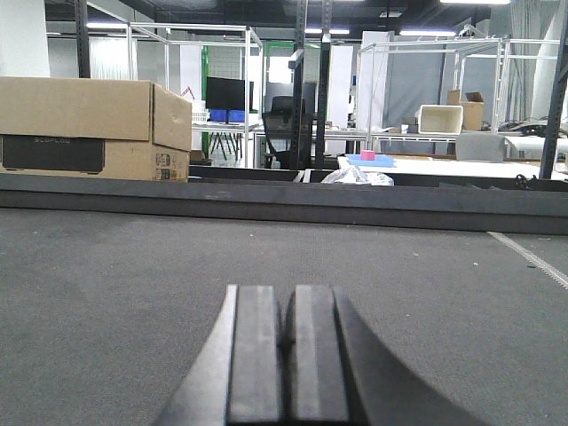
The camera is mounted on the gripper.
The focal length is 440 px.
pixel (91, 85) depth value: 925 mm
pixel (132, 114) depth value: 922 mm
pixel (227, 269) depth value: 649 mm
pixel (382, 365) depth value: 83 mm
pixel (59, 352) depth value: 426 mm
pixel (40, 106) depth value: 936 mm
